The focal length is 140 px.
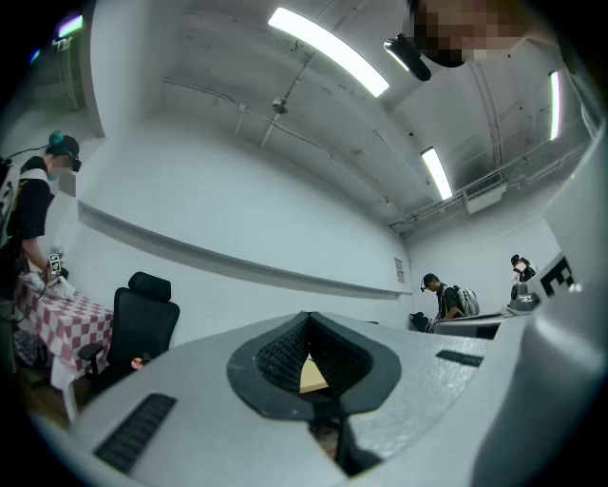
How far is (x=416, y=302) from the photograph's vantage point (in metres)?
2.959

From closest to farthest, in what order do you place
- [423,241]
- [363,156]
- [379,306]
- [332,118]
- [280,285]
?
[280,285] < [332,118] < [363,156] < [379,306] < [423,241]

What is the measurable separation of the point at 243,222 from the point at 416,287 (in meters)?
4.148

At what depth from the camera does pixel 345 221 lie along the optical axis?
91.66 inches

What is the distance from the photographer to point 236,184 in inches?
56.68

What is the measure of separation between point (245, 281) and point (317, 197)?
5.093 ft

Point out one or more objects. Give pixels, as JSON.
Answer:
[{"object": "yellow table", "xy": [311, 376]}]

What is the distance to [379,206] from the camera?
2.899 m

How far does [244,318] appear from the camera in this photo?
1196 mm

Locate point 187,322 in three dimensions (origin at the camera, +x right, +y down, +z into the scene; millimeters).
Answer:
(-990, 683, 912)

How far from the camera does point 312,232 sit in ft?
5.968

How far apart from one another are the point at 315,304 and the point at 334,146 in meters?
2.354

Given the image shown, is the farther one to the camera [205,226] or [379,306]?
[379,306]

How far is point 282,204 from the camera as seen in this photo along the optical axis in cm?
170.8

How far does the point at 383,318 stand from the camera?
91.38 inches

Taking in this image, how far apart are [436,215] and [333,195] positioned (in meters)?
3.024

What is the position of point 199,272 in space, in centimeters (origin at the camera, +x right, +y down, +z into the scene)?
(-94.7, 27.6, 110.9)

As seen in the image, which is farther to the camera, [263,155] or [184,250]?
[263,155]
